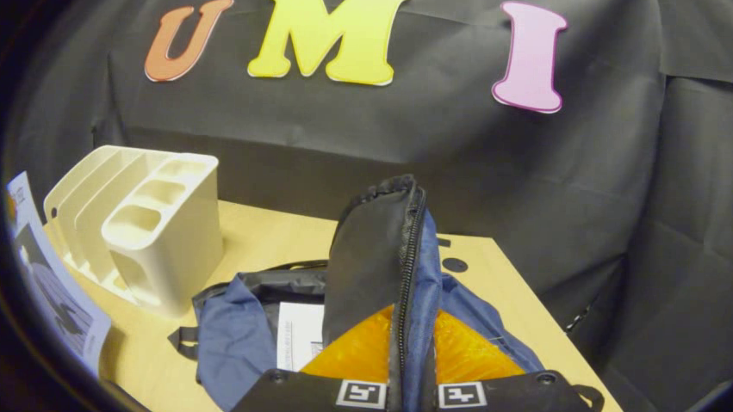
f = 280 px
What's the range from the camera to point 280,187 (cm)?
66.8 cm
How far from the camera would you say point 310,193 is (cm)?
66.1 cm
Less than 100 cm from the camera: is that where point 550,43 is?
yes
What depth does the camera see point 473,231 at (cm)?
65.9 cm
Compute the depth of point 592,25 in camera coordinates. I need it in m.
0.373 m
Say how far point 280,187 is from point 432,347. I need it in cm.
62.7 cm
